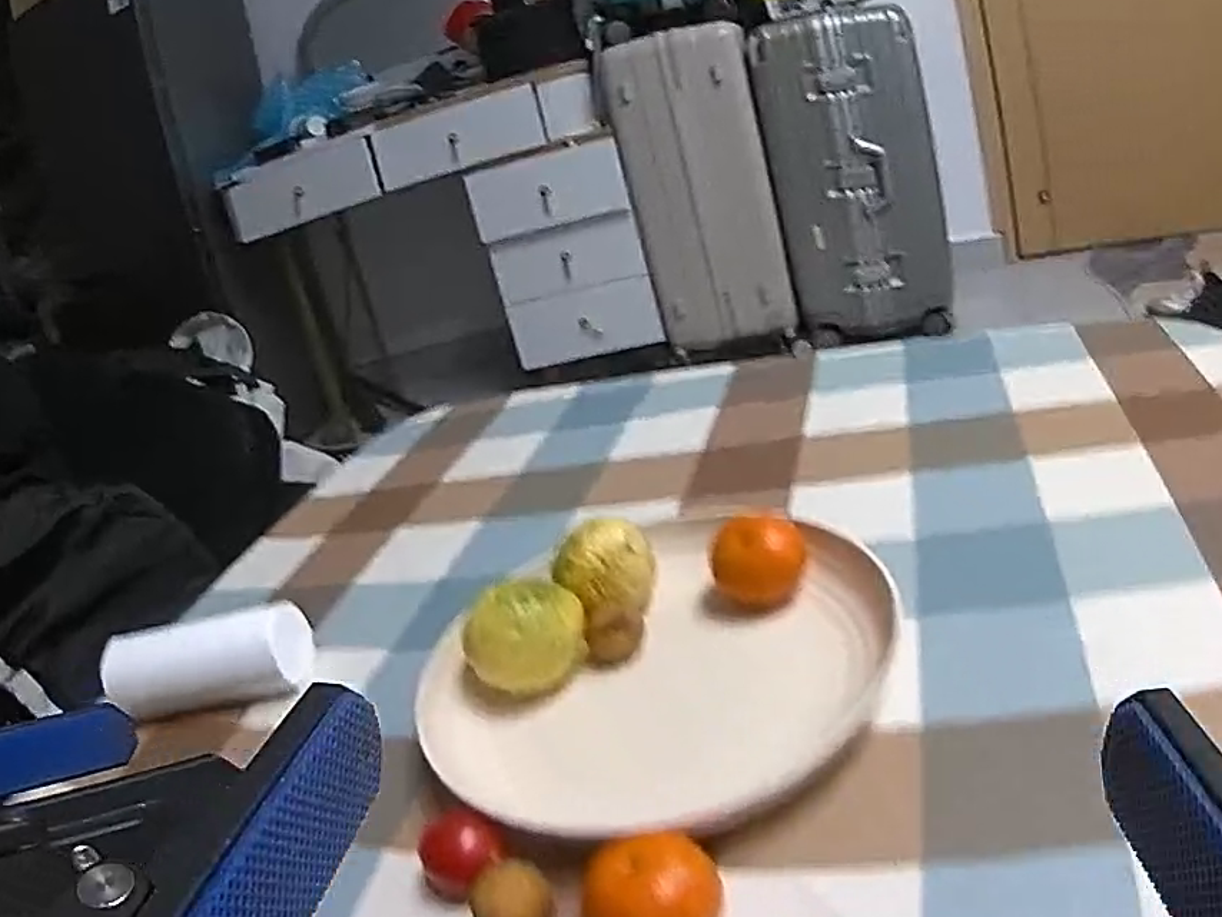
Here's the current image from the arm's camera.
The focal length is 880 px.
Q1. Any idea how wide the orange is?
A1. 4.4 centimetres

Q2. Distance of the brown kiwi from the lens?
A2. 25.0 centimetres

Q3. How far into the scene is the cream plate, counting from the camera?
A3. 34.1 centimetres

Q4. Tell me how far into the scene the white paper roll sits, measured from the camera.
A4. 39.2 centimetres

